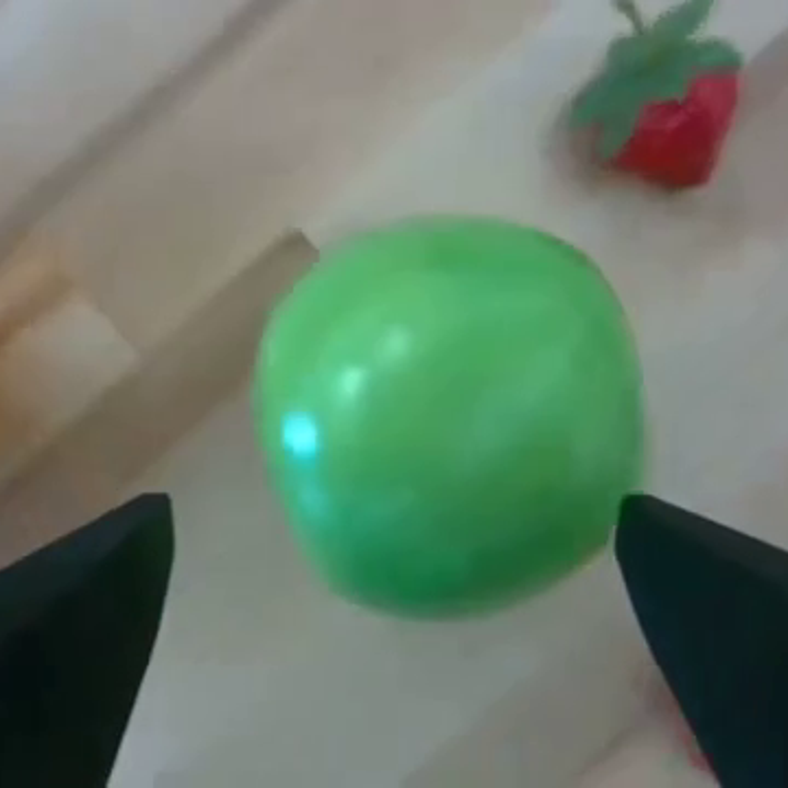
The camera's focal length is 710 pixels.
What's the distance between the gripper's fingertips and the strawberry near (668,110) (mm)? Return JSON. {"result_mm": 117}
